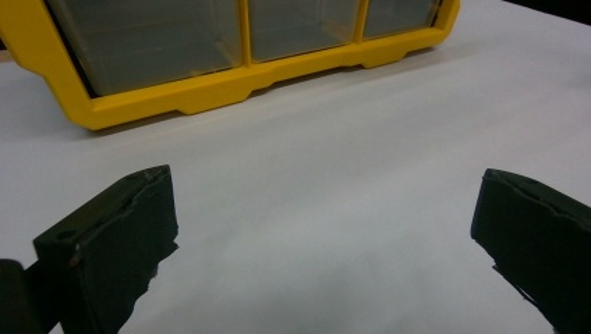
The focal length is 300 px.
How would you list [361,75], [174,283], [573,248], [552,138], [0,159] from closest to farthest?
[573,248]
[174,283]
[0,159]
[552,138]
[361,75]

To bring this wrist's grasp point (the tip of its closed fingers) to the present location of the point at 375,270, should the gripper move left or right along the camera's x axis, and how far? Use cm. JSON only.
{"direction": "right", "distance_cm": 3.1}

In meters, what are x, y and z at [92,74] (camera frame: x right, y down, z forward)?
(-0.138, -0.063, 0.204)

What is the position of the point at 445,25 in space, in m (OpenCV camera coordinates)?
(0.172, -0.163, 0.345)

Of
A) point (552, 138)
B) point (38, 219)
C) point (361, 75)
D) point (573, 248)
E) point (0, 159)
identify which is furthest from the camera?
point (361, 75)

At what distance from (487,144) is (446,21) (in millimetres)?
184

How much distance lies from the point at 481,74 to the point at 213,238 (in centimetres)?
32.5

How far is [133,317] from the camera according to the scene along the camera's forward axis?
13.2 centimetres

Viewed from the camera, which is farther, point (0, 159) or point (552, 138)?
point (552, 138)

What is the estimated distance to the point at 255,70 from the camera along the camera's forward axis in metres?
0.26

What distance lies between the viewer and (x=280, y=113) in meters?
0.25

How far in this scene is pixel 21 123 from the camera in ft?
0.75

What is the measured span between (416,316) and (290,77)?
0.707ft

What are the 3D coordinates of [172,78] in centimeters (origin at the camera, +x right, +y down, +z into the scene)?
(-9.6, -6.9, 23.3)

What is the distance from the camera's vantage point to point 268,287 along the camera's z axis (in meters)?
0.14

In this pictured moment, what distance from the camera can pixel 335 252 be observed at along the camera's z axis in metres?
0.16

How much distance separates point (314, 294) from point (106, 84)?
198mm

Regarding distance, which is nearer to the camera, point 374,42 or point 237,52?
point 237,52

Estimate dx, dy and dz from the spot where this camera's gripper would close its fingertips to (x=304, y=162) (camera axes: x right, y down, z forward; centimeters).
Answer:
(-0.3, -1.1, 9.7)

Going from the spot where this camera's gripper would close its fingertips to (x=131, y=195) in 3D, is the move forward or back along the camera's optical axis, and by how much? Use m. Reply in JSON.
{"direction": "back", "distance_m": 0.039}

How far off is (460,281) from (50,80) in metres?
0.26

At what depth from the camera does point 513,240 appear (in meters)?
0.07

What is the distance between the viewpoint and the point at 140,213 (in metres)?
0.07

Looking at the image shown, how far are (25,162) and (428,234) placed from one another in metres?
0.26

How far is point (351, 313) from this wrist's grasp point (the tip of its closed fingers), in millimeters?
66

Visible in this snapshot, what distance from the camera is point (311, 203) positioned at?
18.4 cm
